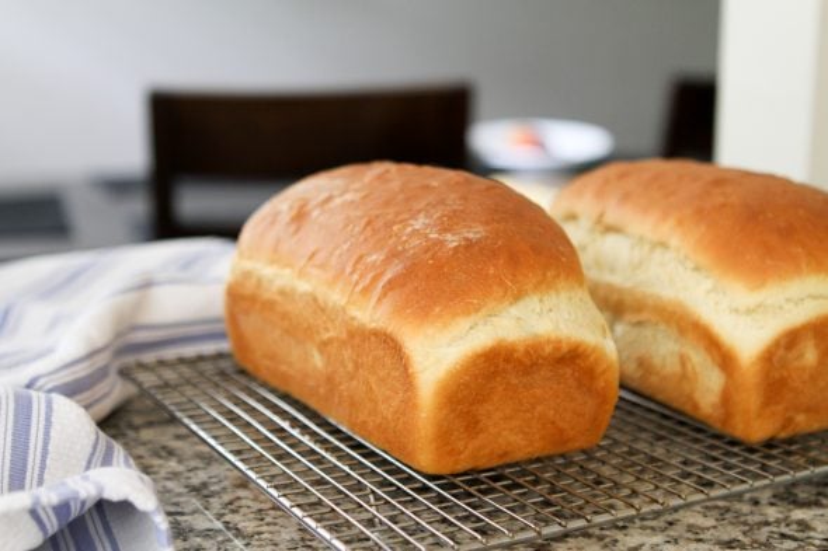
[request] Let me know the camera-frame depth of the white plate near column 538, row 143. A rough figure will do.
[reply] Approx. 323 centimeters.
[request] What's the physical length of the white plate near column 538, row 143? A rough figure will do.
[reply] Approx. 25 centimeters.
